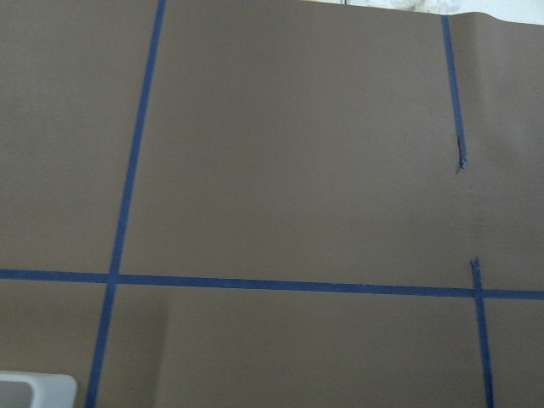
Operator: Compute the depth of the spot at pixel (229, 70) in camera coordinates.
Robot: Approximately 501mm
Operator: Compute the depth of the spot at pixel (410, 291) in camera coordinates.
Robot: Approximately 436mm
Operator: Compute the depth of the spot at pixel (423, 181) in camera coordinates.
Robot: Approximately 479mm
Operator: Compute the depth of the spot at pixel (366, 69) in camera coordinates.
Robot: Approximately 523mm
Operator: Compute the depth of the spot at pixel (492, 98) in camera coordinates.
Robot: Approximately 528mm
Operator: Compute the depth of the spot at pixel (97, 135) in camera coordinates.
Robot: Approximately 456mm
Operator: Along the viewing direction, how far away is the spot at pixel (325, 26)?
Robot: Approximately 539mm
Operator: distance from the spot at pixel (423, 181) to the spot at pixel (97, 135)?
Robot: Approximately 390mm
